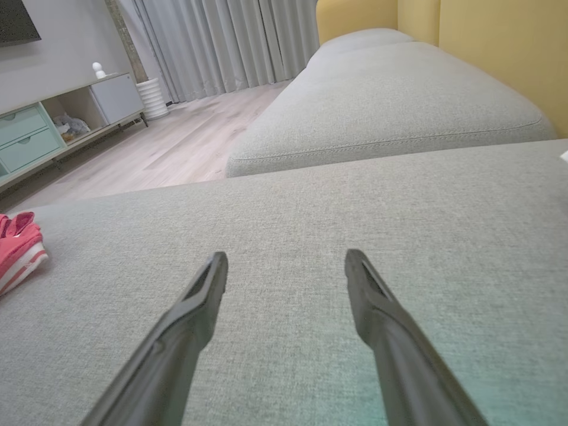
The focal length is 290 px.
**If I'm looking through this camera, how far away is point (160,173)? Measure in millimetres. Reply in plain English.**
From the lens, point (160,173) is about 1637 mm away.

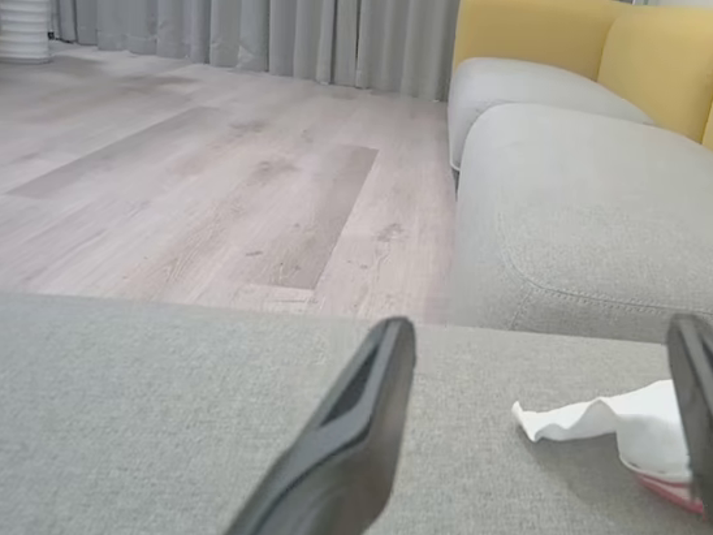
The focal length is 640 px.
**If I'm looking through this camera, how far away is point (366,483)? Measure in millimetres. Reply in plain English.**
From the lens, point (366,483) is about 80 mm away.

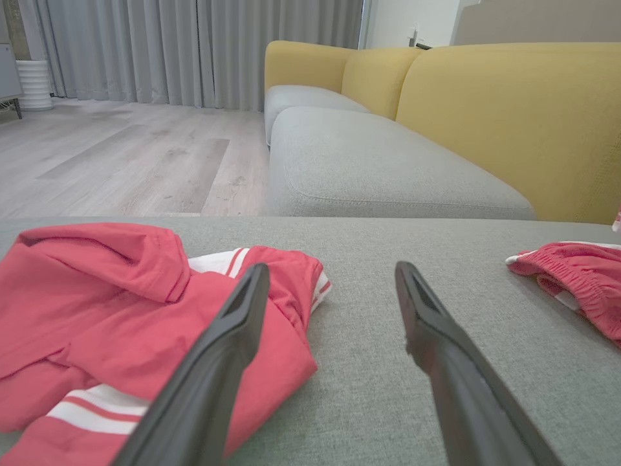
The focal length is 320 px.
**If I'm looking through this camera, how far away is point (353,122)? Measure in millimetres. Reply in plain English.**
From the lens, point (353,122) is about 1136 mm away.

